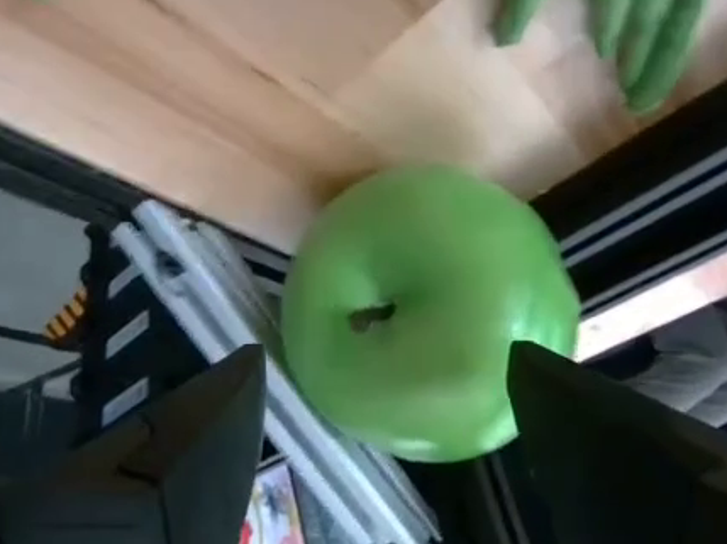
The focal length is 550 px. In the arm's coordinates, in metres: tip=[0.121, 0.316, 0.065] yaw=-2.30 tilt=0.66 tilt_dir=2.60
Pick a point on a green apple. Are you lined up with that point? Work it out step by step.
Green apple: pixel (429, 280)
Where the gripper would land, going straight down: (347, 109)
Error right in the image ~ 0.013 m
Error up in the image ~ -0.011 m
Image right, in the arm's axes = (cos(yaw), sin(yaw)) = (cos(-2.30), sin(-2.30)) = (-0.666, -0.746)
Image up, in the arm's axes = (-sin(yaw), cos(yaw)) = (0.746, -0.666)
Move = error right * image right + error up * image up = 0.013 * (-0.666, -0.746) + (-0.011) * (0.746, -0.666) = (-0.017, -0.002) m
Target = tip + move = (0.121, 0.316) + (-0.017, -0.002) = (0.104, 0.314) m
Length of the move = sqrt((-0.017)**2 + (-0.002)**2) = 0.017 m
Lined up (within 0.02 m)? 0.017 < 0.02, so yes
